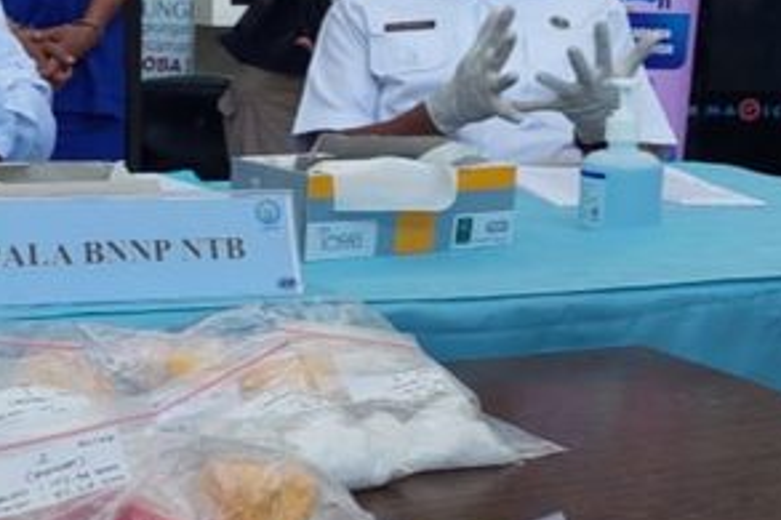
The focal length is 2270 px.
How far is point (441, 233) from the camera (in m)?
1.700
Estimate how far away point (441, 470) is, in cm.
125.4
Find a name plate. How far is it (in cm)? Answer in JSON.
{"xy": [81, 249], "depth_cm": 149.4}
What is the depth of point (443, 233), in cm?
170.1
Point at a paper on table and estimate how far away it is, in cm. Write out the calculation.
Location: (673, 188)
Opposite edges: (518, 180), (763, 201)
Span in the image = sqrt((763 - 518)^2 + (201 - 180)^2) = 246 px
Actual span: about 22.4 cm
Distance from the camera = focal length * actual span / span in the image = 2270 * 22.4 / 246 = 206.7 cm
